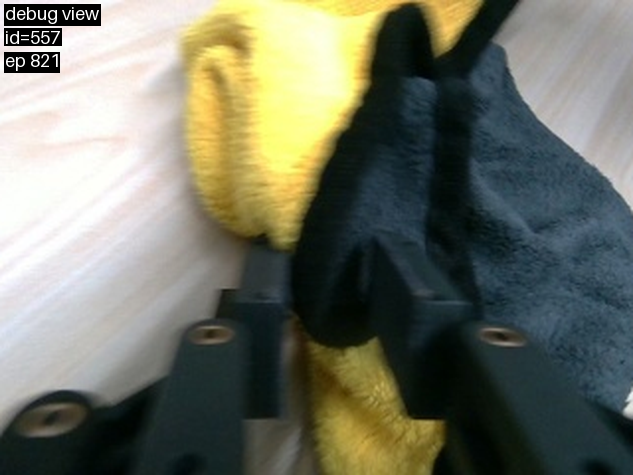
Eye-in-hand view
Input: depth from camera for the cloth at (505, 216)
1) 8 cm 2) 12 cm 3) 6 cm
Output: 2)
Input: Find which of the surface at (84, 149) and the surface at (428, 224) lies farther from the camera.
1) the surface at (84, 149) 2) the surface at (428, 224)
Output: 1)
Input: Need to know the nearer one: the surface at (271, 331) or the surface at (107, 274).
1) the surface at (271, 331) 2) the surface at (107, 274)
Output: 1)
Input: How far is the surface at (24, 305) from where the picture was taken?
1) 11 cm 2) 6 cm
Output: 1)
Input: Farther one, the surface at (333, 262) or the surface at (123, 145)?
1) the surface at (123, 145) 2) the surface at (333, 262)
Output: 1)
